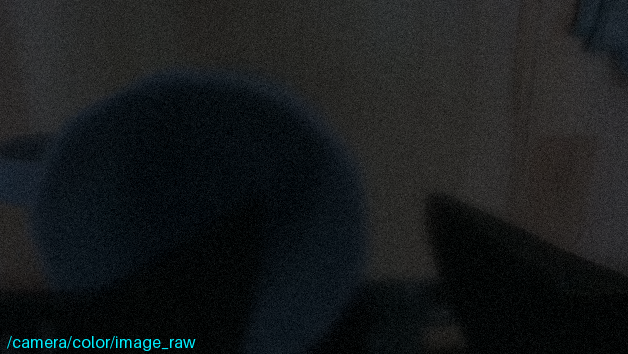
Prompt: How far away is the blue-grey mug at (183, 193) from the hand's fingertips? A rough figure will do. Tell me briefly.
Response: Around 11 cm to the blue-grey mug at (183, 193).

